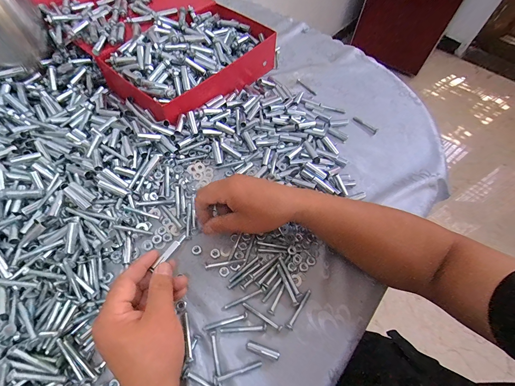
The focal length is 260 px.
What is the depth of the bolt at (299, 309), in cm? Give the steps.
Endpoints: (309, 289), (288, 328)
Physical size ≈ 5.7 cm
Size in pixels = √((309 − 288)² + (328 − 289)²) = 44 px
Depth = focal length × physical size ÷ size in pixels = 260 × 5.7 ÷ 44 = 33.7 cm
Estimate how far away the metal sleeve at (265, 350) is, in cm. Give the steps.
Endpoints: (246, 344), (279, 357)
Physical size ≈ 4.2 cm
Size in pixels = √((279 − 246)² + (357 − 344)²) = 35 px
Depth = focal length × physical size ÷ size in pixels = 260 × 4.2 ÷ 35 = 31.2 cm
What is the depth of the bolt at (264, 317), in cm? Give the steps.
Endpoints: (242, 304), (281, 329)
Physical size ≈ 5.8 cm
Size in pixels = √((281 − 242)² + (329 − 304)²) = 46 px
Depth = focal length × physical size ÷ size in pixels = 260 × 5.8 ÷ 46 = 32.8 cm
